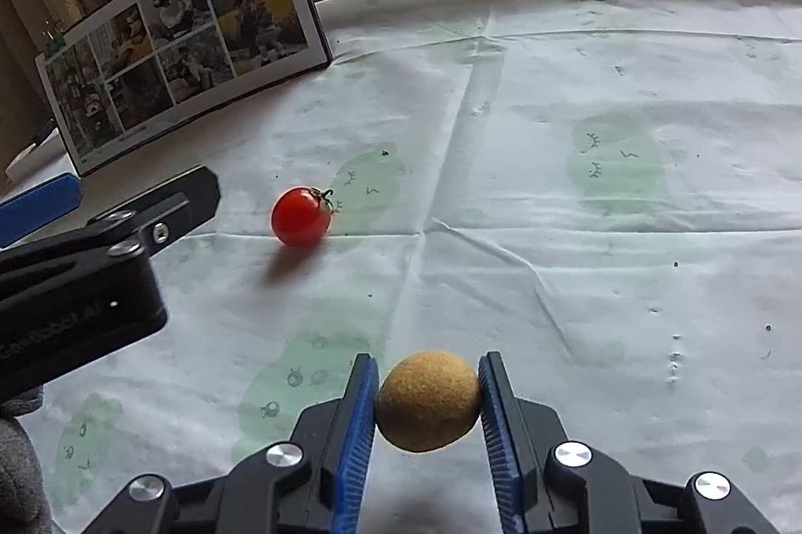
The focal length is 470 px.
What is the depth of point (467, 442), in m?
0.132
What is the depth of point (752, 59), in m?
0.227
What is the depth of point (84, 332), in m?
0.080
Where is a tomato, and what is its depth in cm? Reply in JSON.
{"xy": [300, 219], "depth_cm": 19.9}
